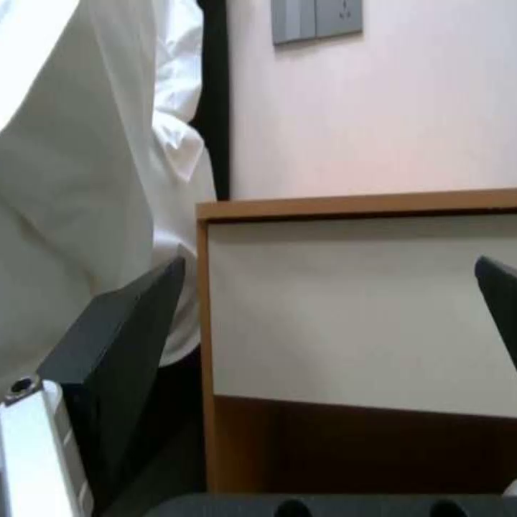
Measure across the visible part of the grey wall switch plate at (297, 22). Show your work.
Physical span: about 8.4 cm
Edges: (272, 22), (314, 22)
Apparent span = 314 - 272 = 42 px
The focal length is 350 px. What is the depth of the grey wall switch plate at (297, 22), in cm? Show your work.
Distance = focal length * physical span / apparent span = 350 * 8.4 / 42 = 70.0 cm
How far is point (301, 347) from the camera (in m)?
0.369
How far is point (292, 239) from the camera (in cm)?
35.8
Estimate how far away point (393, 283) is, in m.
0.339
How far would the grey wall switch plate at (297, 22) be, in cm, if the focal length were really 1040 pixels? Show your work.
Distance = focal length * physical span / apparent span = 1040 * 8.4 / 42 = 208.0 cm
